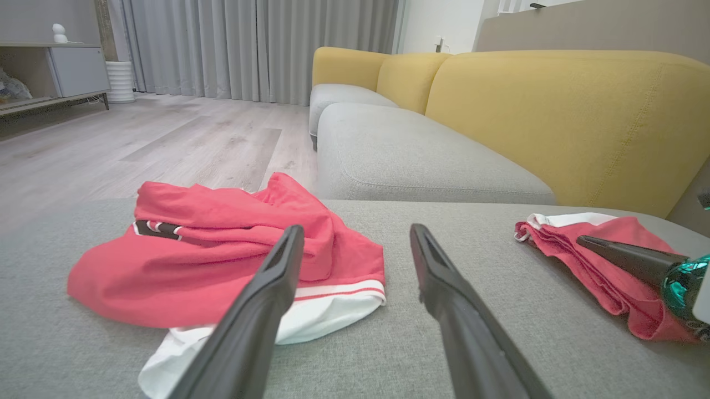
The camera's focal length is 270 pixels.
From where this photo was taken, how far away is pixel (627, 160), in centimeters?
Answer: 57.9 centimeters.
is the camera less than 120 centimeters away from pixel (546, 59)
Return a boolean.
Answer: True
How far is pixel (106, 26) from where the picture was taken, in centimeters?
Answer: 218.3 centimeters.
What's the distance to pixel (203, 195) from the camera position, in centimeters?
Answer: 23.8 centimeters.
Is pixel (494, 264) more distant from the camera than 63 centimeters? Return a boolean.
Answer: False
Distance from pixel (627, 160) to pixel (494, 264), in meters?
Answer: 0.583 meters.
